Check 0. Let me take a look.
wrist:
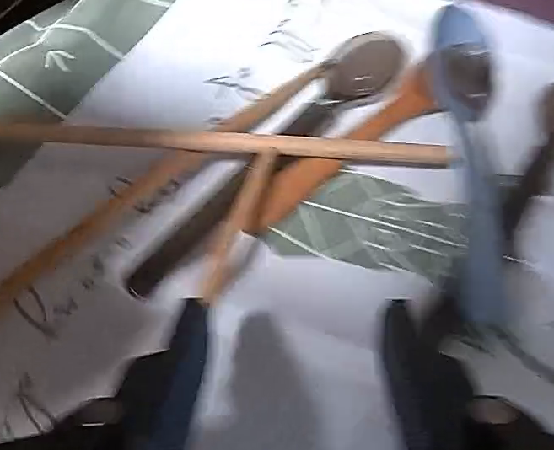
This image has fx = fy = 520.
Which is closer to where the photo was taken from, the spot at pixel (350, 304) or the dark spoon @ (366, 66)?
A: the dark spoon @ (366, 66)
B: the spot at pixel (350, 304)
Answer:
B
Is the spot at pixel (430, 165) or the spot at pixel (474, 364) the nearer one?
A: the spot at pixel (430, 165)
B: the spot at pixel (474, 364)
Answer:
B
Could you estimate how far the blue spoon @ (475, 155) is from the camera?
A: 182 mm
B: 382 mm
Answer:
A
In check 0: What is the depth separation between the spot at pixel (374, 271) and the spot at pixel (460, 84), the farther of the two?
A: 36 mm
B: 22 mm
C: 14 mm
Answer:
A
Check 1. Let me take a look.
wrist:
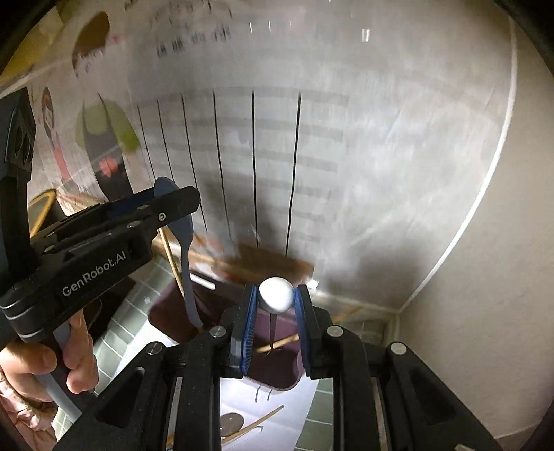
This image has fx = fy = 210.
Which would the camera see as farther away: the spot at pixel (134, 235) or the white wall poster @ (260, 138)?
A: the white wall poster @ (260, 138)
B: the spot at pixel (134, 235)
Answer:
A
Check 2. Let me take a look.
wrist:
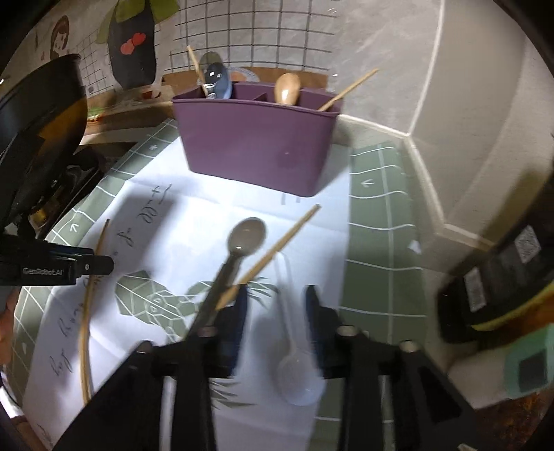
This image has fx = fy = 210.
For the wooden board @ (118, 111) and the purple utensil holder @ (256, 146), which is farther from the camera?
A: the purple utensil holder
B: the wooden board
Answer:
B
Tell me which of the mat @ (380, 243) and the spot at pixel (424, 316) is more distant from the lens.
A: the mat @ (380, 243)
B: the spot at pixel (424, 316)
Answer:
A
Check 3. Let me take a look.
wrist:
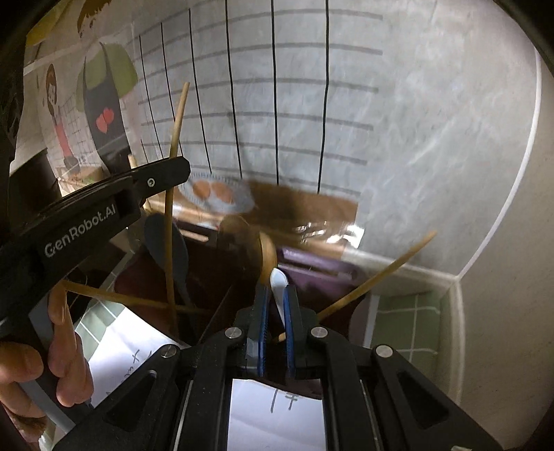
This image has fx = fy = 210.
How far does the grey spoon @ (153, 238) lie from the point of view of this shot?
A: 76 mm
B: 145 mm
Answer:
B
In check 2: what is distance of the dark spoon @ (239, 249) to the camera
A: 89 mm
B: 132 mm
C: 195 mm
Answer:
C
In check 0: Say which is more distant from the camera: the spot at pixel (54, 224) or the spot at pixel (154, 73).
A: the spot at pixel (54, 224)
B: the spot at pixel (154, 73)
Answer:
B
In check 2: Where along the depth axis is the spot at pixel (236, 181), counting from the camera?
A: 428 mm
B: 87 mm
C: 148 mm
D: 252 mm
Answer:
D
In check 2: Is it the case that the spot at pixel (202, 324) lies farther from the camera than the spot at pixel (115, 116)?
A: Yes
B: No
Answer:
B
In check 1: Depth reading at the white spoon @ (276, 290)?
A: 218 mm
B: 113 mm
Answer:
B
